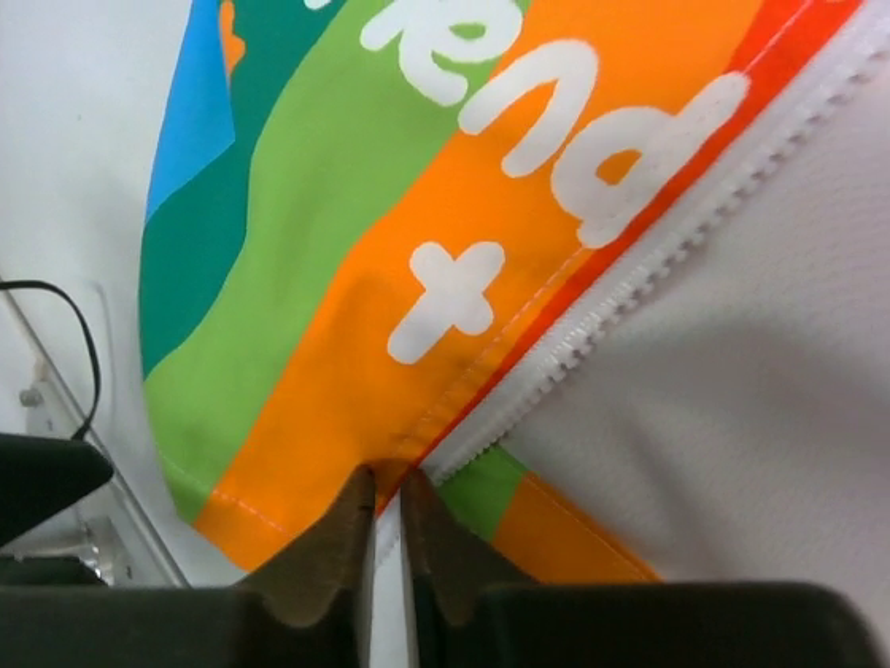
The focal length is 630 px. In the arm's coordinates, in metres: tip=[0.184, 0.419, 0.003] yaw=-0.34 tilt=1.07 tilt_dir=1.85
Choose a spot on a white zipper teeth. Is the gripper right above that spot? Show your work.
White zipper teeth: pixel (866, 38)
Where the gripper would land: (378, 487)
Gap right in the picture ≈ 0.093 m
Gap up in the picture ≈ 0.070 m
Picture right, in the arm's axes = (cos(yaw), sin(yaw)) = (cos(-0.34), sin(-0.34)) = (0.943, -0.333)
Picture up, in the arm's axes = (-sin(yaw), cos(yaw)) = (0.333, 0.943)
Move = gap right × picture right + gap up × picture up = 0.093 × (0.943, -0.333) + 0.070 × (0.333, 0.943) = (0.111, 0.035) m
New position = tip + move = (0.184, 0.419) + (0.111, 0.035) = (0.295, 0.454) m
Distance to move = √(0.111² + 0.035²) = 0.116 m
Lined up (within 0.02 m)? 0.116 ≥ 0.02, so no
